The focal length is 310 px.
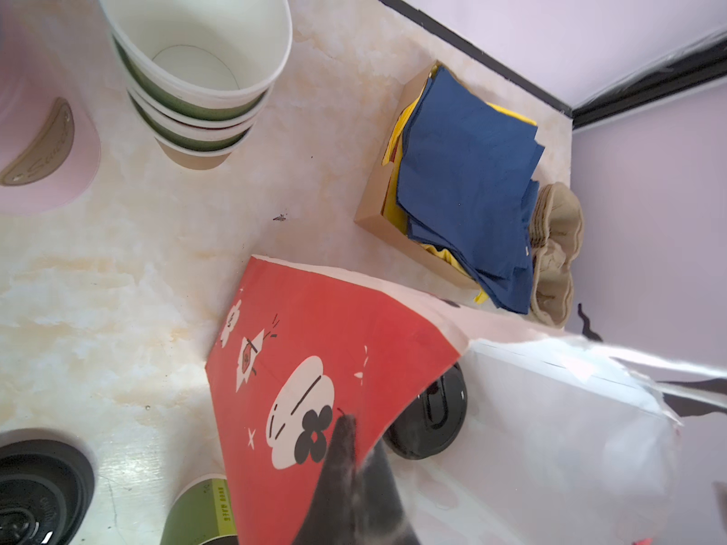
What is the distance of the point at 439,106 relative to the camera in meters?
0.382

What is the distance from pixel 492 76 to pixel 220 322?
1.782 feet

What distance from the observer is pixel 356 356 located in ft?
0.349

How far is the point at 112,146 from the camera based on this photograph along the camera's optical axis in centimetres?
25.5

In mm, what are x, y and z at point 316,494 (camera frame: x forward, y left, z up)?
(65, 10, -43)

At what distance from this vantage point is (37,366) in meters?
0.236

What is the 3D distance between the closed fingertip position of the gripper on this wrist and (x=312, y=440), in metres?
0.017

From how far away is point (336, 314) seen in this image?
129 millimetres

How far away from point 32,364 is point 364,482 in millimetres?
312

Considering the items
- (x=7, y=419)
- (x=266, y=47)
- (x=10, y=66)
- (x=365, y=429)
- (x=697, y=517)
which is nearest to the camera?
(x=365, y=429)

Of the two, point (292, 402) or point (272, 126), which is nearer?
point (292, 402)

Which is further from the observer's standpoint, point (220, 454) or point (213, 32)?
point (220, 454)

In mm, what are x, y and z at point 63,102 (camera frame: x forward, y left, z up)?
(171, 179, 94)

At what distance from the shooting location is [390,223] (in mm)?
334

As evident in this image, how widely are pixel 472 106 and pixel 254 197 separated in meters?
0.301

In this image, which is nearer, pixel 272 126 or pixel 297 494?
pixel 297 494

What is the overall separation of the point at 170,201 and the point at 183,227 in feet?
0.082

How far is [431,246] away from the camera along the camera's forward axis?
0.356m

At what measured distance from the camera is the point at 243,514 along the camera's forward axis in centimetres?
12.3

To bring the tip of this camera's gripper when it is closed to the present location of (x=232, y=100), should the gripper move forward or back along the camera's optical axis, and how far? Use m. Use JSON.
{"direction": "forward", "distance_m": 0.058}

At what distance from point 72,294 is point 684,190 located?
2.788 ft

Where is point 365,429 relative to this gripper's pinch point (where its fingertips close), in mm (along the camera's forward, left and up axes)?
(-13, -5, 8)

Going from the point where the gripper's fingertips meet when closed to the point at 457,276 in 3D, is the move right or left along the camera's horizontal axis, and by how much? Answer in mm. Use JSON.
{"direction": "right", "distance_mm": 129}

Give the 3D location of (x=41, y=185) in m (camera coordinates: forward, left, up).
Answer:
(0.190, 0.211, 0.054)

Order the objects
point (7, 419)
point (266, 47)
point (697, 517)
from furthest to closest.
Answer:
point (697, 517)
point (7, 419)
point (266, 47)

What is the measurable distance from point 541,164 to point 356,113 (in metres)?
0.392

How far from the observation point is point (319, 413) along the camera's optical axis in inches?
4.27
